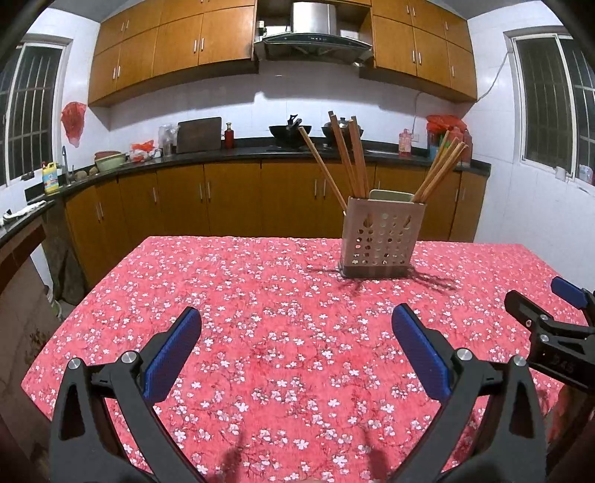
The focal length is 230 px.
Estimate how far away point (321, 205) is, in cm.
151.5
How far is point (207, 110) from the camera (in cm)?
167.3
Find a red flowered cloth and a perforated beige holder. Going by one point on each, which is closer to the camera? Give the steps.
Red flowered cloth: pixel (296, 373), depth ≈ 22.2 cm
Perforated beige holder: pixel (381, 227), depth ≈ 34.8 cm
Depths: 22.2 < 34.8
Answer: red flowered cloth
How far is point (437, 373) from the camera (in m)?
0.06
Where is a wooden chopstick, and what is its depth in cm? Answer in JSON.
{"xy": [302, 131], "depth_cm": 31.1}
